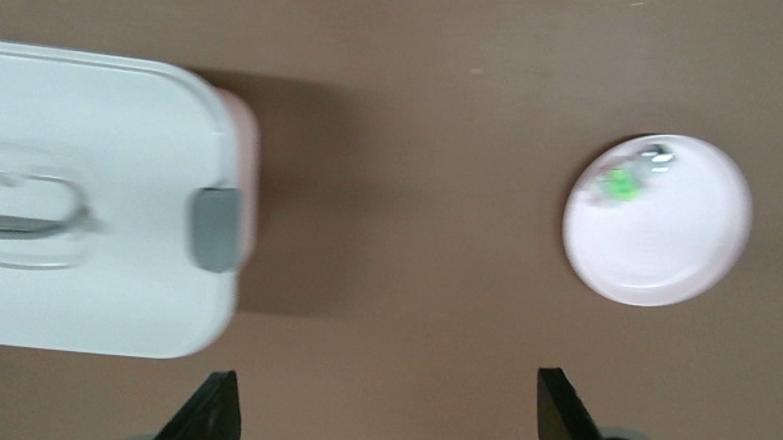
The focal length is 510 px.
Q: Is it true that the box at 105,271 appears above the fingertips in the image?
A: yes
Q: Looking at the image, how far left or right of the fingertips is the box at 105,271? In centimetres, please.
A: 23.2 cm to the left
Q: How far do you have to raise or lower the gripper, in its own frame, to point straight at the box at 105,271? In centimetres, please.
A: 2.6 cm down
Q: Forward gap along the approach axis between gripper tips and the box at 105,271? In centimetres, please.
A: 22.6 cm
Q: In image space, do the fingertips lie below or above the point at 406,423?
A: above
